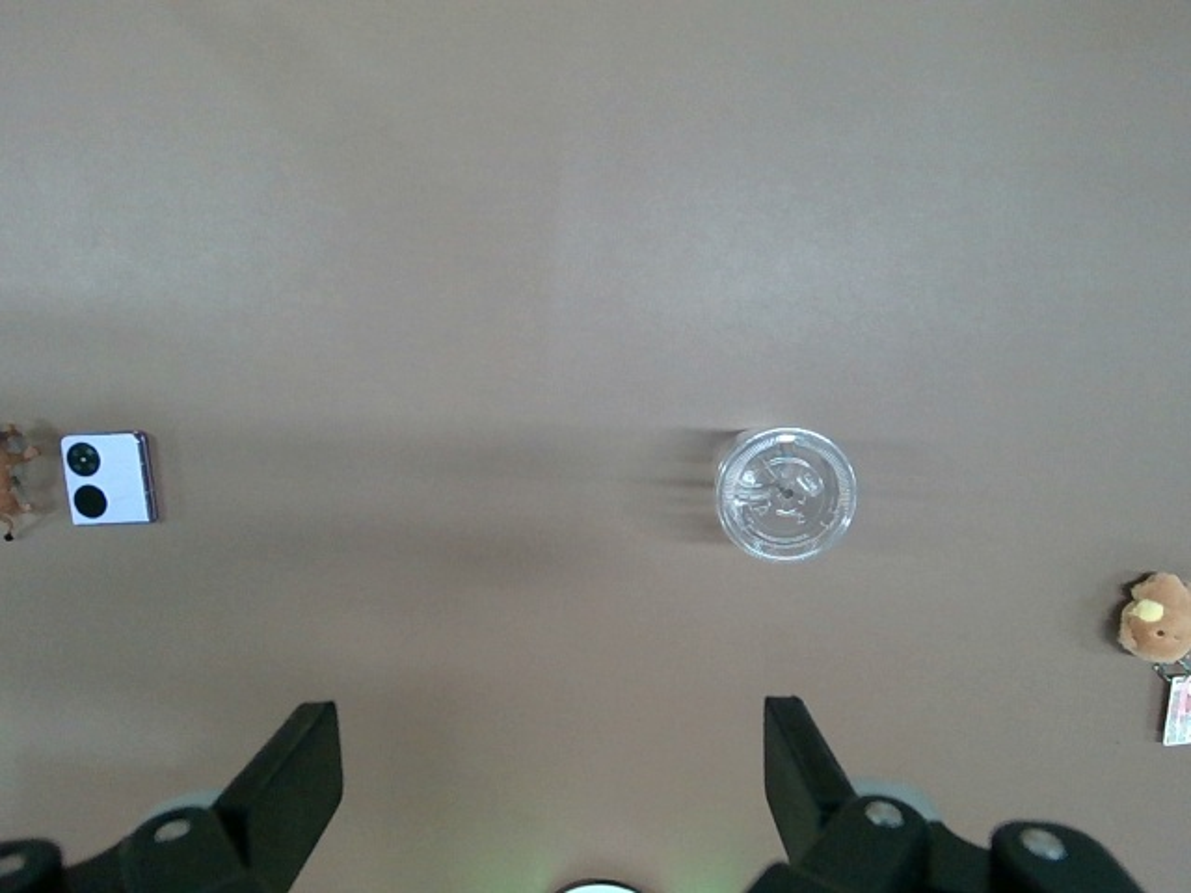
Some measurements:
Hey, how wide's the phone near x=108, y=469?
3.2 inches

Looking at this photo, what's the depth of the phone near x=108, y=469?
25.9 inches

